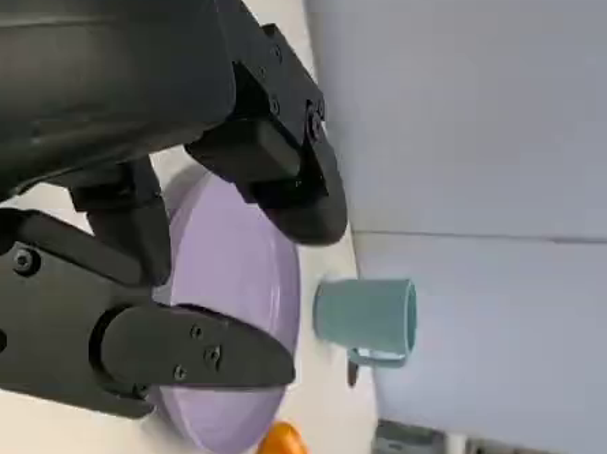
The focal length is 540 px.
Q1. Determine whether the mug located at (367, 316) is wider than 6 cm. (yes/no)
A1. yes

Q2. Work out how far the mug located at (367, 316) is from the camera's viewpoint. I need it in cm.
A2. Its depth is about 55.0 cm.

